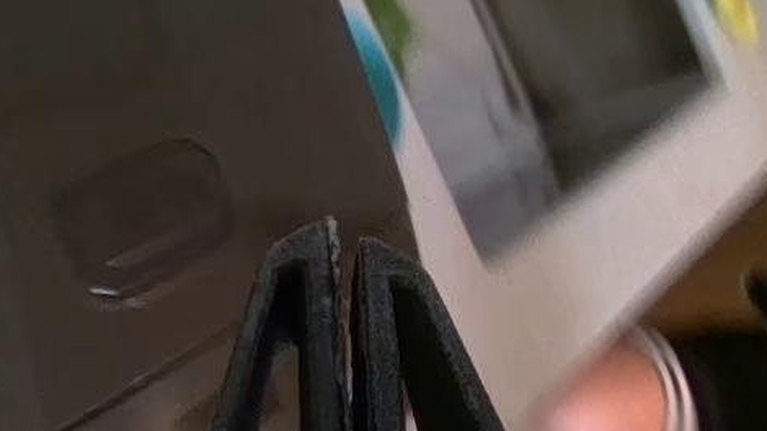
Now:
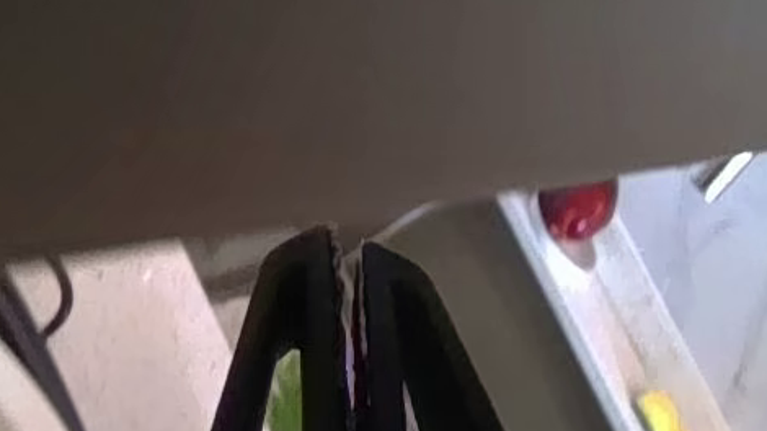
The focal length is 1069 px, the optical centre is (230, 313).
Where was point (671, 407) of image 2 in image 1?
out of view
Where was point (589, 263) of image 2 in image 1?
out of view
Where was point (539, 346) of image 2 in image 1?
out of view
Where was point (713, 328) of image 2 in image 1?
out of view
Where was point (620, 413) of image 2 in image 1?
out of view
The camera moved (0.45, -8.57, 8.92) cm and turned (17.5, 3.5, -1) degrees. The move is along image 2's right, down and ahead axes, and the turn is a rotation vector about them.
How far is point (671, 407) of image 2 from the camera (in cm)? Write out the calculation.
Match in image 1: out of view, so can't triangulate
Estimated depth: about 101.5 cm
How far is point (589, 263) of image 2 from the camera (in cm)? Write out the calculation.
Match in image 1: out of view, so can't triangulate
Estimated depth: about 102.1 cm
